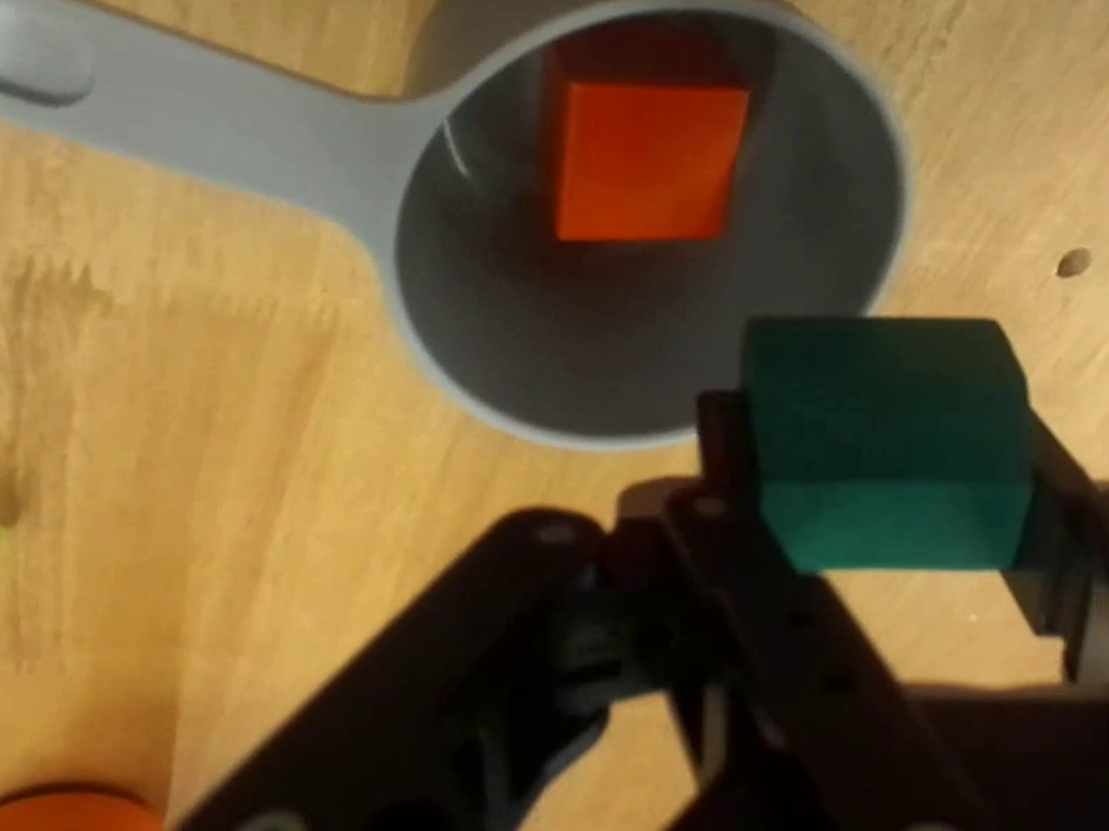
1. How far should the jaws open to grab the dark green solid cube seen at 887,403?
4.0 centimeters
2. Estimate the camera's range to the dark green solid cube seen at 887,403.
14.5 centimeters
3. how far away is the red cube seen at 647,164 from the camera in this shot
18.1 centimeters
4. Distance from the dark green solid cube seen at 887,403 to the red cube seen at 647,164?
6.4 centimeters
